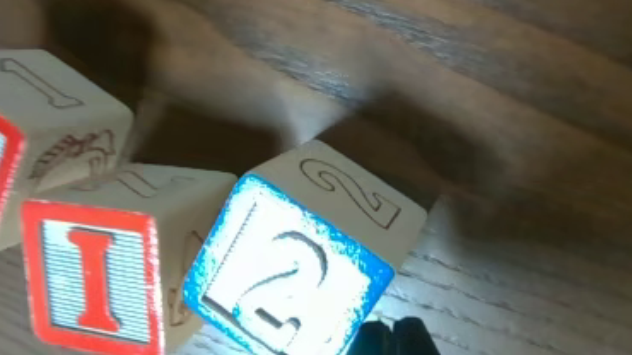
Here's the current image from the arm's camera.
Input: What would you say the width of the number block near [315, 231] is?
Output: 0.029 meters
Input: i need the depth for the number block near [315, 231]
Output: 0.088 meters
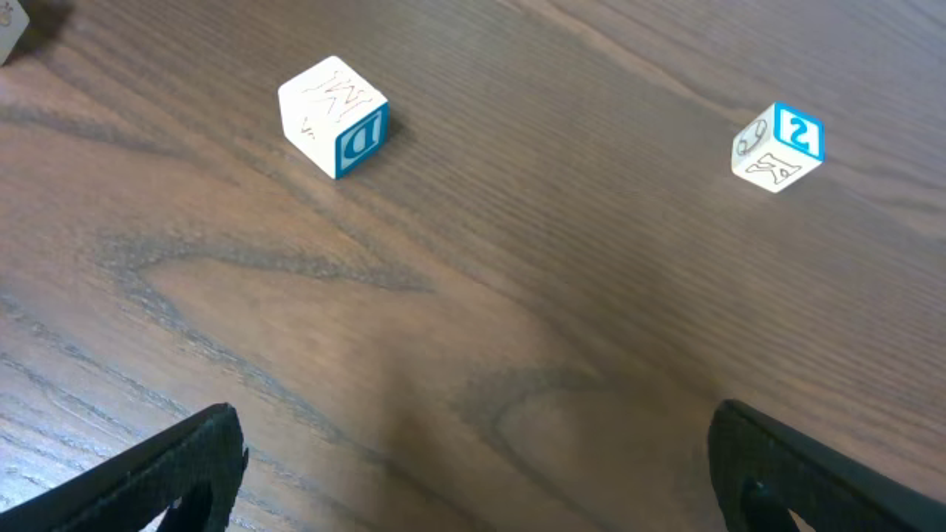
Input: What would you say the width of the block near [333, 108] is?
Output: 0.042 meters
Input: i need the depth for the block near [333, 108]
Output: 0.176 meters
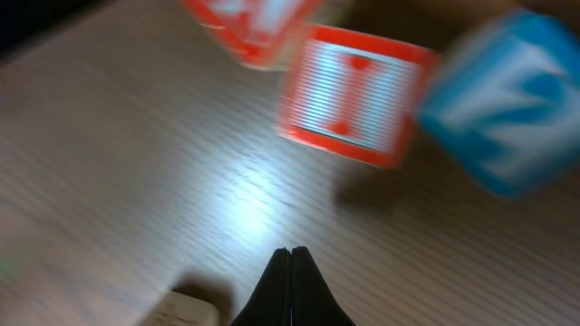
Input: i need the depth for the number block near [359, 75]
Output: 0.069 meters
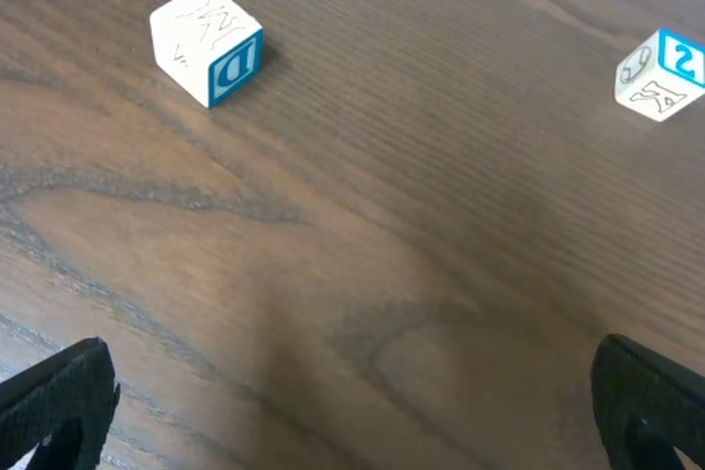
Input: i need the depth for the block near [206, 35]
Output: 0.177 meters
